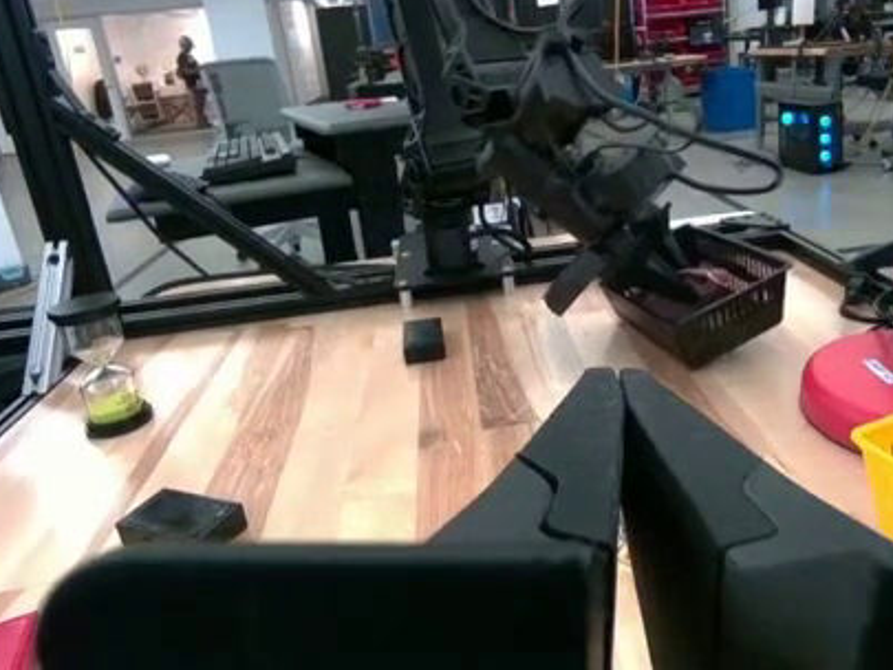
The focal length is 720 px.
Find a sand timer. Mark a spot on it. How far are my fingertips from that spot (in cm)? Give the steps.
Where the fingertips would meet: pixel (622, 403), depth ≈ 10.9 cm
Sand timer: pixel (87, 316), depth ≈ 50.4 cm
Forward = object depth - fingertip depth = 50.4 - 10.9 = 39.5 cm
Right of the fingertips ≈ -34.0 cm
Down from the fingertips ≈ 0.6 cm
Straight-line distance = √(forward² + right² + down²) = √(39.5² + (-34.0)² + 0.6²) = 52.1 cm
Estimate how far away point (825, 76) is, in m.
4.725
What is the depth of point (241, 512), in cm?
40.4
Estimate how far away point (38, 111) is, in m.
0.653
